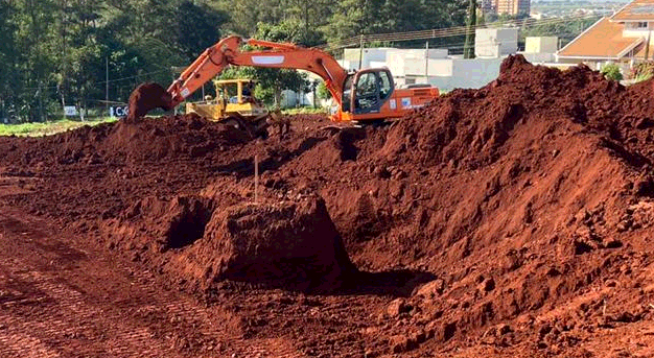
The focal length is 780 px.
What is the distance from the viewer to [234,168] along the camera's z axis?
1927 cm

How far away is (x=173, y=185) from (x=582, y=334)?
36.7 ft

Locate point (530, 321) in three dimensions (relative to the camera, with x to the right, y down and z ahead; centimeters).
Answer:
(213, 150, 843)

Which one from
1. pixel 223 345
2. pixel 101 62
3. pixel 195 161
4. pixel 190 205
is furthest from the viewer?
pixel 101 62

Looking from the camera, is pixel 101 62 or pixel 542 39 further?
pixel 542 39

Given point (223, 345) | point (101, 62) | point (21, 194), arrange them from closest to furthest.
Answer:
point (223, 345) → point (21, 194) → point (101, 62)

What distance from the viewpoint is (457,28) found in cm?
6295

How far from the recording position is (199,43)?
56.5 m

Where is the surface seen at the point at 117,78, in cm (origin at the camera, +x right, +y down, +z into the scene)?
(-1243, -595, 4537)

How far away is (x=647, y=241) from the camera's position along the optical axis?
962 cm

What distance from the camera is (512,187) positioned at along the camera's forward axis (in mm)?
12374

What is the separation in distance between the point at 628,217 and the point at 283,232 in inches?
176

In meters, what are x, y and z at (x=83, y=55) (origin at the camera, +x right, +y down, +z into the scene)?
(-14.22, -7.18, 44.41)

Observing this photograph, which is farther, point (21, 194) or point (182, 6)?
point (182, 6)

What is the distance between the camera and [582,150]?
12015mm

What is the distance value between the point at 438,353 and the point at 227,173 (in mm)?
11372

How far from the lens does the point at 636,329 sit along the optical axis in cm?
766

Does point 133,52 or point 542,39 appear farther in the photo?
point 542,39

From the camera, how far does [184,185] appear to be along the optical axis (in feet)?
56.7

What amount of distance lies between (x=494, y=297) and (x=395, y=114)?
1217 cm

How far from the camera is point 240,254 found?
34.4 feet

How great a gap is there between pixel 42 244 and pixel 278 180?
5454mm

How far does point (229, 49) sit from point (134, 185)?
5794mm
